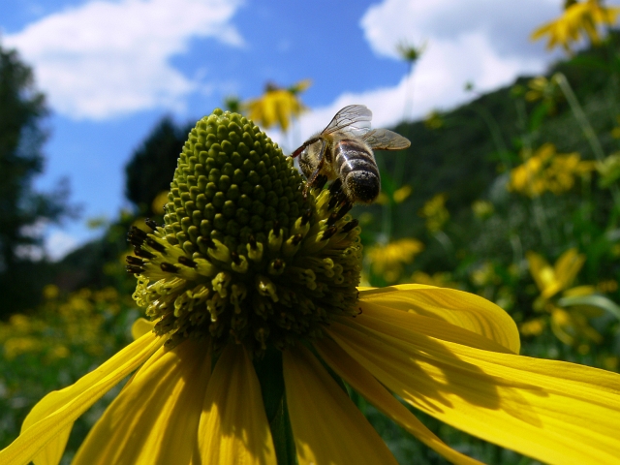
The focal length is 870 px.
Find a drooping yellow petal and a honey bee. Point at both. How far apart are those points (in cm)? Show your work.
Drooping yellow petal: pixel (449, 309), depth ~ 9.4 cm
Honey bee: pixel (348, 156), depth ~ 9.8 cm
Offset across the image ~ 2.0 cm
Depth offset = 9.8 - 9.4 = 0.4 cm
Total distance = sqrt(offset across the image**2 + depth offset**2) = sqrt(2.0**2 + 0.4**2) = 2.0 cm
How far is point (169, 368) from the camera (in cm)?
8.0
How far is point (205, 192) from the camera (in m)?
0.084
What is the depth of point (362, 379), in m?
0.079
